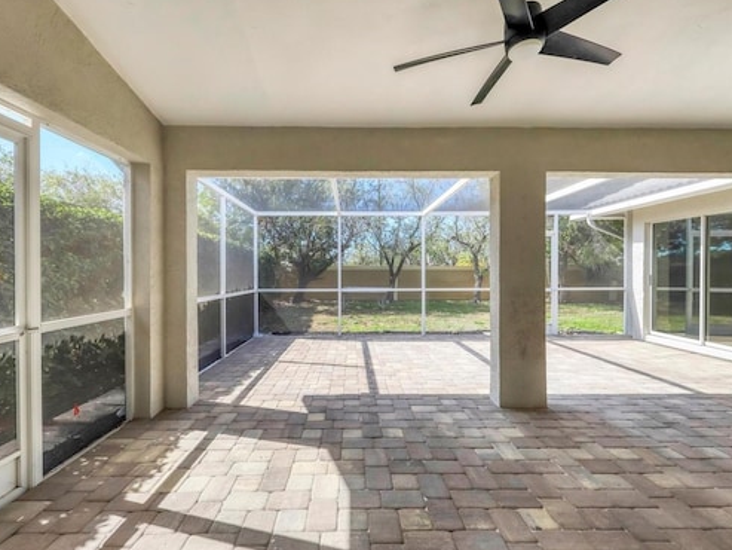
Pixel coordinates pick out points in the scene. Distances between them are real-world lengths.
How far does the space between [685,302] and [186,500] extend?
7.65 meters

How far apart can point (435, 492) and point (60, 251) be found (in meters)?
2.87

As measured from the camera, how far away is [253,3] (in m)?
2.20

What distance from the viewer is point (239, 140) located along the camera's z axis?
3.62m

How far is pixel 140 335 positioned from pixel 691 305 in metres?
7.83

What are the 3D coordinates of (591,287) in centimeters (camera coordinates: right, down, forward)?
(462, 25, 813)

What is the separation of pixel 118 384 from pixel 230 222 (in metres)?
3.69

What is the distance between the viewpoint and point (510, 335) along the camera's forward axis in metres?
3.75

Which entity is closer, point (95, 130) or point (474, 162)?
point (95, 130)

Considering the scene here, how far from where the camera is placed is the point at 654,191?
6203 mm

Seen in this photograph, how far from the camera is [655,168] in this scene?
3707mm

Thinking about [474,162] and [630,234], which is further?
[630,234]

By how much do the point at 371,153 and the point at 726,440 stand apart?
3.66 m

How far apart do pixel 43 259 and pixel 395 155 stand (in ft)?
9.25

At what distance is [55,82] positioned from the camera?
2.21 m

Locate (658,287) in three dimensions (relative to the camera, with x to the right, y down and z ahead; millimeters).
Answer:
(5274, 222, 7179)

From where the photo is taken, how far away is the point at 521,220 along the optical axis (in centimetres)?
373

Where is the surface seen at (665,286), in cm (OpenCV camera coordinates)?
(527, 19, 699)

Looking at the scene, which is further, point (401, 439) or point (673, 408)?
point (673, 408)

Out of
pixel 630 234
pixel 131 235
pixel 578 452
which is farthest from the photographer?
pixel 630 234

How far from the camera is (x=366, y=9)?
2.25 meters

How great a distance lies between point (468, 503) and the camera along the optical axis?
7.23ft

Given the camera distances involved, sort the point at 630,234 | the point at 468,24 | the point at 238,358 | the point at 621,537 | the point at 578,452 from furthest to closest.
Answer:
the point at 630,234, the point at 238,358, the point at 578,452, the point at 468,24, the point at 621,537
